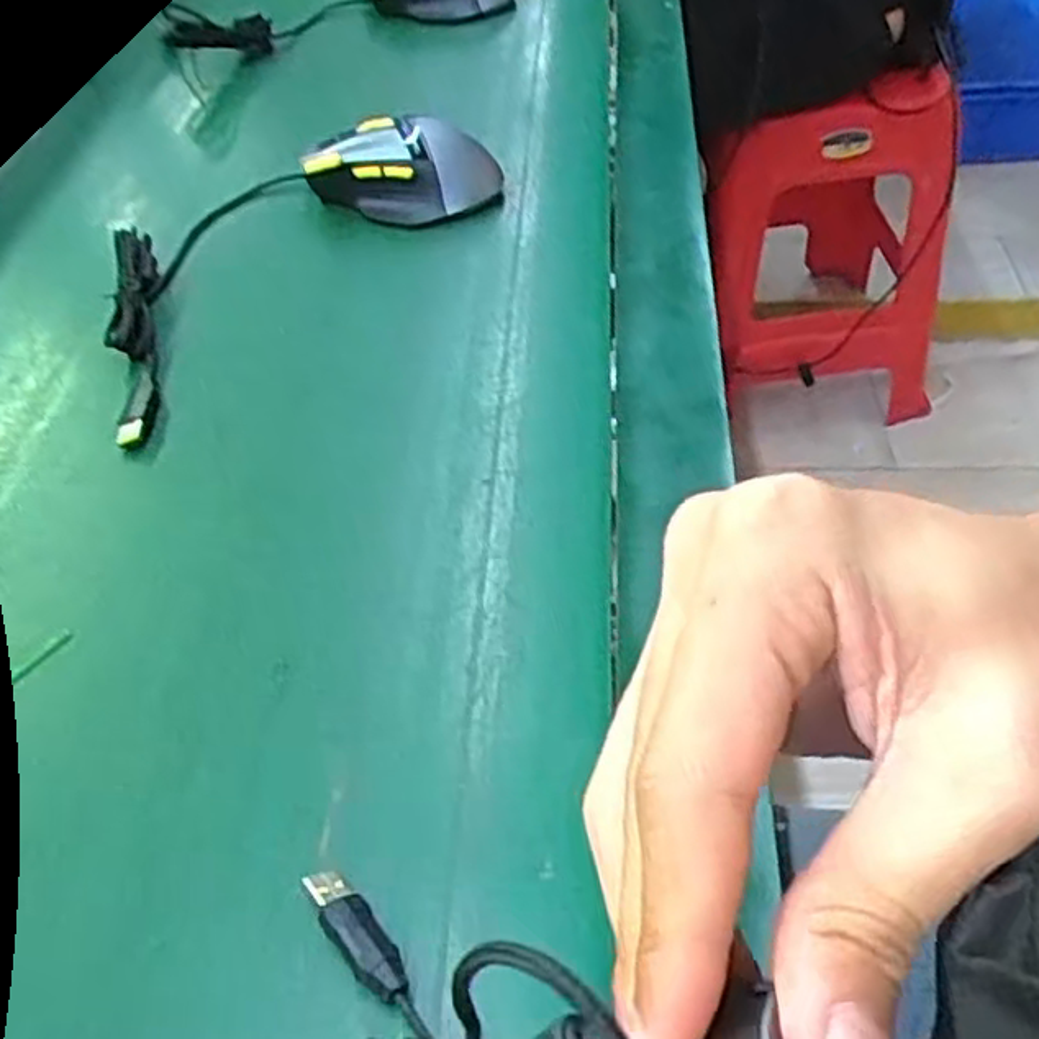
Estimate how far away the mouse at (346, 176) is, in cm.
56.2
